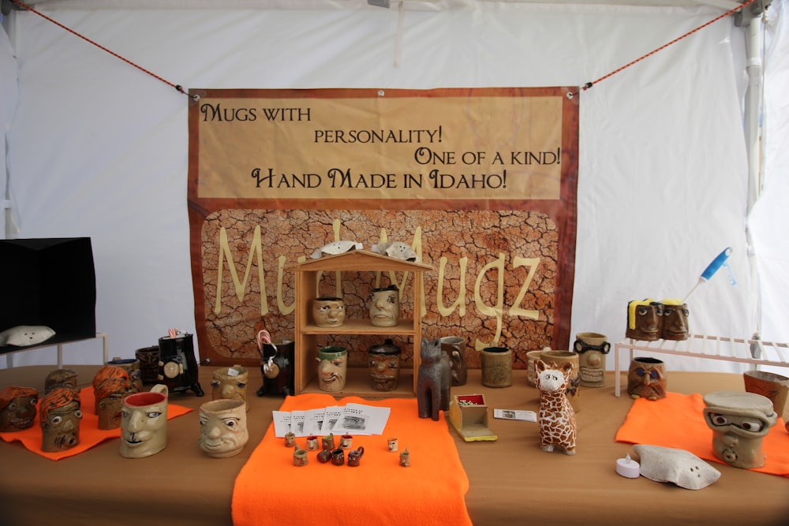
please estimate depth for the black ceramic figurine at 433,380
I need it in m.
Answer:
1.190
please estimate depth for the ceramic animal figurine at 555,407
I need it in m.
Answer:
1.035
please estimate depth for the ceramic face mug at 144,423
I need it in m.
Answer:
1.015
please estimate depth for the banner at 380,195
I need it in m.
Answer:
1.602
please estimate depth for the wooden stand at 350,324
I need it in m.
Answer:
1.430
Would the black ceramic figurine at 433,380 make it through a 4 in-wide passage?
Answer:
yes
